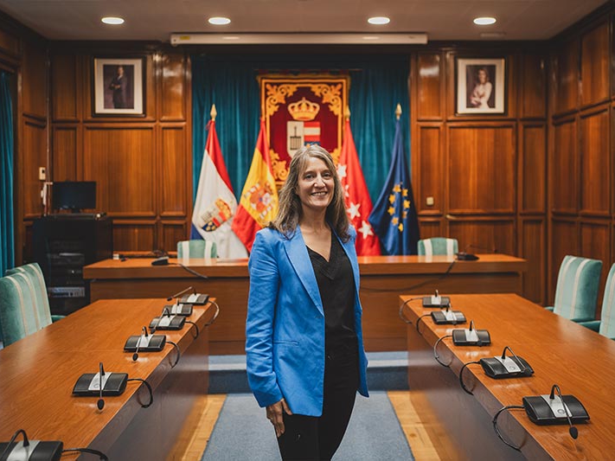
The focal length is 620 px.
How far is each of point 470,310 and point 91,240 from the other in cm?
399

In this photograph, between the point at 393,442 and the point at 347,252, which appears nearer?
the point at 347,252

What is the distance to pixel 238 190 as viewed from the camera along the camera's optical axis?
6.91 m

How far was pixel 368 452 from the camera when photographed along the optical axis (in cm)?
321

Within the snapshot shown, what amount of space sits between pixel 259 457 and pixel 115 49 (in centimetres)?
510

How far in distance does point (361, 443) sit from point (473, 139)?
14.6 ft

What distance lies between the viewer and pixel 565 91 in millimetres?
6562

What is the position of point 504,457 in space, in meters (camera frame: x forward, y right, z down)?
(2.04, 0.65, 0.75)

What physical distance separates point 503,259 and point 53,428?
3.96 meters

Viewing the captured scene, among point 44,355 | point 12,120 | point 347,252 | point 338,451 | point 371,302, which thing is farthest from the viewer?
point 12,120

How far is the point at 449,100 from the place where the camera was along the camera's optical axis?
6878 mm

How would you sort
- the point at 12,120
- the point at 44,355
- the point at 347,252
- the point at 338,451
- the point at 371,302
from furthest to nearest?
the point at 12,120 > the point at 371,302 > the point at 338,451 > the point at 44,355 > the point at 347,252

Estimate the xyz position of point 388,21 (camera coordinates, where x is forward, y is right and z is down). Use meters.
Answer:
(6.04, 0.79, -2.03)

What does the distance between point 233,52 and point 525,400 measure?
5.83m

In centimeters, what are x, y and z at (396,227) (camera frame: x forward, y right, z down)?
(671, 96, -4)

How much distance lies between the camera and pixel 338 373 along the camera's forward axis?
6.45 ft

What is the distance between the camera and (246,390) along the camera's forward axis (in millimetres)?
4235

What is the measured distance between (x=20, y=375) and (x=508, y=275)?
368 centimetres

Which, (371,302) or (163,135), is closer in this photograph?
(371,302)

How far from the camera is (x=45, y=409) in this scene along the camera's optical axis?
5.92 ft

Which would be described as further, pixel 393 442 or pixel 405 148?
pixel 405 148

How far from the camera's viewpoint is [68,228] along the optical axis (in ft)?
19.7

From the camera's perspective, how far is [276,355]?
1.89m
